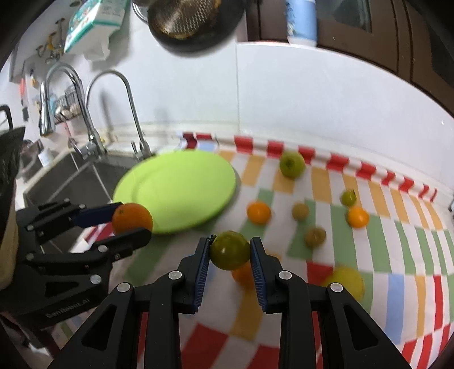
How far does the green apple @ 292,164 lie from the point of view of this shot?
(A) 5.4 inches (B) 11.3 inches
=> B
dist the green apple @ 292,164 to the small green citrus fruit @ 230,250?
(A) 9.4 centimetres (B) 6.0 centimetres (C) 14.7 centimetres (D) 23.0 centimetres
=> D
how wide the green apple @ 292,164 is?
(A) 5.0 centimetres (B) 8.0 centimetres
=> A
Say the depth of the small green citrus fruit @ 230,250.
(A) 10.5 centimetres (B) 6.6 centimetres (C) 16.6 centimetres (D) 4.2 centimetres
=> A
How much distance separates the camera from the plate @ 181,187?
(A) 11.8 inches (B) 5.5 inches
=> A
